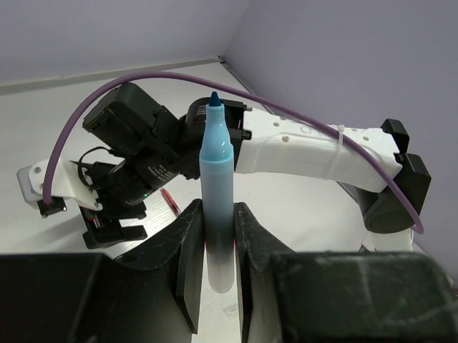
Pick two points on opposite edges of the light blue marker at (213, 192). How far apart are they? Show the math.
True size ≈ 1.3 cm
Endpoints: (202, 192), (232, 192)
Size in pixels = 232 − 202 = 30 px
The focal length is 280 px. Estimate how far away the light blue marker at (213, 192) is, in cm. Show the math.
Depth = focal length × true size / size in pixels = 280 × 1.3 / 30 = 12.1 cm
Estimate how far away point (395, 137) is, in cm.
32.8
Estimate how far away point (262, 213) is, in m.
0.626
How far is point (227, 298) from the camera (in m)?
0.052
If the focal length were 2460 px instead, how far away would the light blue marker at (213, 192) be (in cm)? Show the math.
Depth = focal length × true size / size in pixels = 2460 × 1.3 / 30 = 106.6 cm
